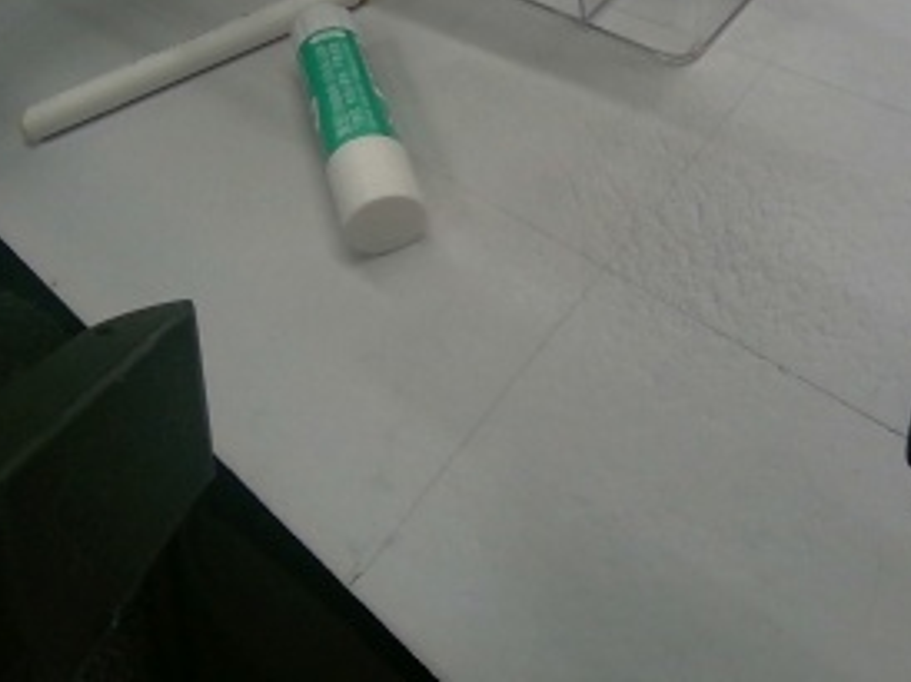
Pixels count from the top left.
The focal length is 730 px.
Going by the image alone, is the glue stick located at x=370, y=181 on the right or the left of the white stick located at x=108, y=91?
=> Right.
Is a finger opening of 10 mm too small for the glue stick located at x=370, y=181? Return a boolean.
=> True
